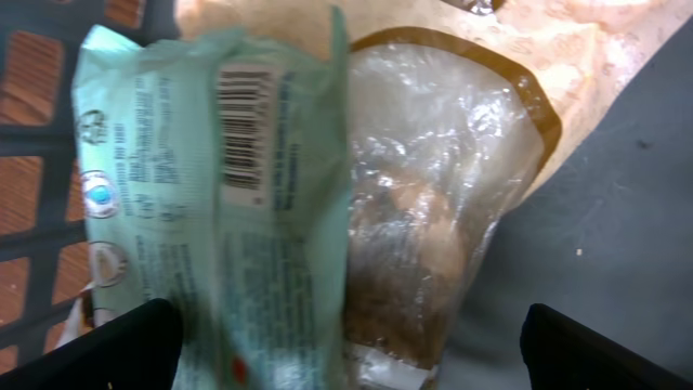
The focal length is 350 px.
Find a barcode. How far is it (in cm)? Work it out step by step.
Position in the image: (246, 82)
Endpoints: (237, 202), (248, 64)
Size in pixels = √((248 − 237)² + (202 − 64)²) = 138 px
Actual size ≈ 2.9 cm
Depth = focal length × actual size ÷ size in pixels = 350 × 2.9 ÷ 138 = 7.4 cm
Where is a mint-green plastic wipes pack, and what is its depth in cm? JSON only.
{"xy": [210, 119], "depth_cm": 7.6}
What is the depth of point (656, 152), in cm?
11.0
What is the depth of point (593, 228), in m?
0.119
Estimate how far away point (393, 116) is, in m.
0.107
